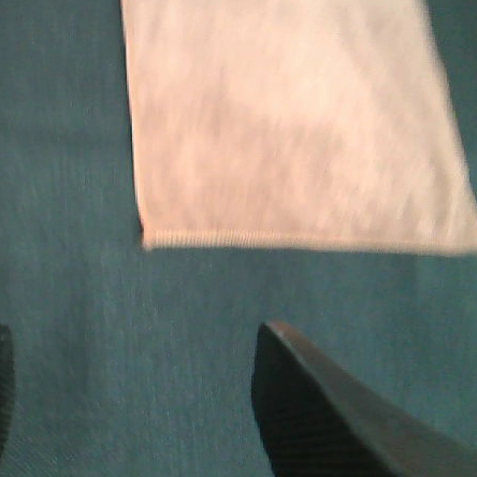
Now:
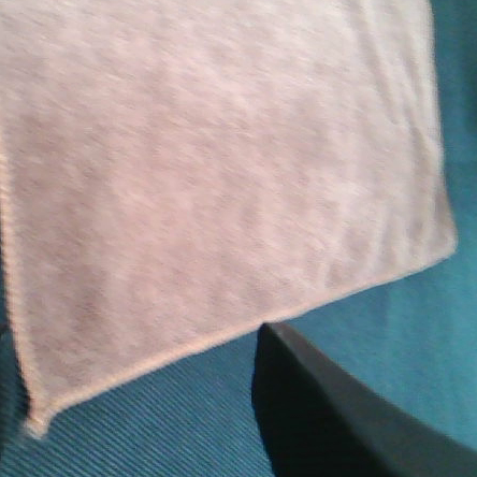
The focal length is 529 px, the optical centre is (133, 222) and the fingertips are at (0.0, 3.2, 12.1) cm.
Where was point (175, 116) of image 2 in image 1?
[231, 119]
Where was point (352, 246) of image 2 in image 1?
[374, 216]
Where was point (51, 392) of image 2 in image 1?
[154, 225]
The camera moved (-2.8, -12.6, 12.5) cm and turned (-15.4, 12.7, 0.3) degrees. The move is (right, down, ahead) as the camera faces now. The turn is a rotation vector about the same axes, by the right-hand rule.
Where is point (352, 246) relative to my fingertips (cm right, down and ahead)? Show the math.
Match in image 1: (374, 216)
Lens distortion: small
Corrected for the turn = (374, 216) rotated by (15.4, -12.7, -0.3) degrees = (249, 74)
Parallax in y = 74 - 246 = -172 px
Pixels from centre = 74 - 222 = -148 px
Depth = (focal length · move down - pixels from centre · move ahead) / parallax = (529 · (-12.6) - (-148) · 12.5) / (-172) = (-6665.4 - (-1850)) / (-172) = -4815.4 / (-172) = 28.0 cm
Right of the camera = (x - centre x) · depth / focal length = (352 - 133) · 28.0 / 529 = 11.6 cm
Down from the camera = (y - centre y) · depth / focal length = (246 - 222) · 28.0 / 529 = 1.3 cm
Offset = (right, down, depth) - fingertips = (11.6, 1.3, 28.0) - (0.0, 3.2, 12.1) = (11.6, -1.9, 15.9) cm
If I closed now, would that point be between the fingertips? no
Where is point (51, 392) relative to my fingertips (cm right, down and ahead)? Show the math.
Match in image 1: (154, 225)
Lens distortion: small
Corrected for the turn = (154, 225) rotated by (15.4, -12.7, -0.3) degrees = (33, 78)
Parallax in y = 78 - 392 = -314 px
Pixels from centre = 78 - 222 = -144 px
Depth = (focal length · move down - pixels from centre · move ahead) / parallax = (529 · (-12.6) - (-144) · 12.5) / (-314) = (-6665.4 - (-1800)) / (-314) = -4865.4 / (-314) = 15.5 cm
Right of the camera = (x - centre x) · depth / focal length = (51 - 133) · 15.5 / 529 = -2.4 cm
Down from the camera = (y - centre y) · depth / focal length = (392 - 222) · 15.5 / 529 = 5.0 cm
Offset = (right, down, depth) - fingertips = (-2.4, 5.0, 15.5) - (0.0, 3.2, 12.1) = (-2.4, 1.8, 3.4) cm
If I closed now, would that point be between the fingertips? no
